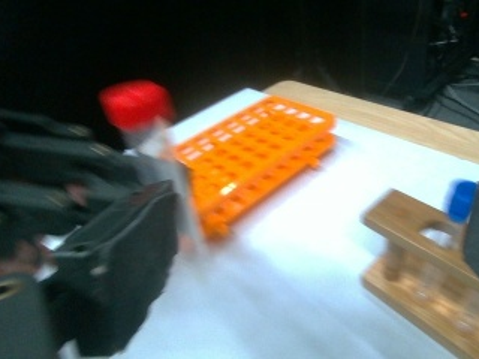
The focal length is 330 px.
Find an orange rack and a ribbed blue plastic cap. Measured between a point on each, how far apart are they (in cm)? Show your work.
Orange rack: pixel (253, 151), depth ≈ 35.9 cm
Ribbed blue plastic cap: pixel (460, 205), depth ≈ 16.3 cm
Offset in the image plane ≈ 13.1 cm
Depth offset = 35.9 - 16.3 = 19.6 cm
Total distance = sqrt(offset in the image plane^2 + depth offset^2) = sqrt(13.1^2 + 19.6^2) = 23.6 cm
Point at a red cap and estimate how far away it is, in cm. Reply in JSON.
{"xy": [133, 100], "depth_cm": 12.4}
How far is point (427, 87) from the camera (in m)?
1.632
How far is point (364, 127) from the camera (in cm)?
45.0
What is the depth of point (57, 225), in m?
0.133
